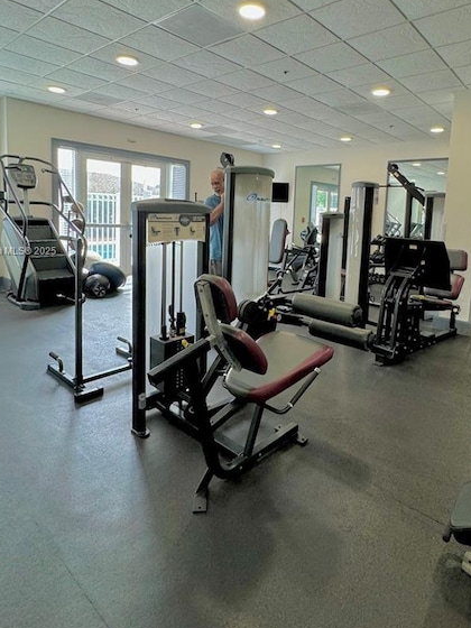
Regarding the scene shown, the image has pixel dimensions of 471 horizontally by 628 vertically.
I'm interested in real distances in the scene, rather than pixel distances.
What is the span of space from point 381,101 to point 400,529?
4963 mm

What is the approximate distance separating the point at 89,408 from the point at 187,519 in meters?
1.30

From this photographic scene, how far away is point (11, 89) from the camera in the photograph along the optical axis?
5224 millimetres

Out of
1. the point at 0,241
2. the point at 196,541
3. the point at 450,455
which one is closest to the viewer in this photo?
the point at 196,541

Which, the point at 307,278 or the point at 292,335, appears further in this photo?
the point at 307,278

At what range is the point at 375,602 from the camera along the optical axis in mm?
1508

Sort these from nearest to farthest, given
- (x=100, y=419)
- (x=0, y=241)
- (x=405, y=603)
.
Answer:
(x=405, y=603), (x=100, y=419), (x=0, y=241)

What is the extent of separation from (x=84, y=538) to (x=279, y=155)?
9.42 metres

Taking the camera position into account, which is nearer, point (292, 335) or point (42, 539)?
point (42, 539)

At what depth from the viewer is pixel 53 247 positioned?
5.74 m

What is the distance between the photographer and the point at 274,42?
123 inches

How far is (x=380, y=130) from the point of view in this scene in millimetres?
6249

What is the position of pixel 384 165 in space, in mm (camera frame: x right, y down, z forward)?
(3270, -3290, 7538)

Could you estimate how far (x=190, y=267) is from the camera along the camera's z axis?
2736 millimetres

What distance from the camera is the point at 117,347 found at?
387cm

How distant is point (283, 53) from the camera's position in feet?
11.0

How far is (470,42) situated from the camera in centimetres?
280

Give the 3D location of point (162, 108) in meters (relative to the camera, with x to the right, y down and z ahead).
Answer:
(-1.17, -3.33, 5.66)

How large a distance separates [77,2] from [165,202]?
2.05 meters

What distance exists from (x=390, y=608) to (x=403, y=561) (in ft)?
0.73

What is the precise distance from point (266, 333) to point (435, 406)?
1.53 meters

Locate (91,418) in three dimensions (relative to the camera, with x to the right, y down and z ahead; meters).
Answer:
(-0.93, 0.65, 2.74)

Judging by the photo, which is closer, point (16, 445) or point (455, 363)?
point (16, 445)
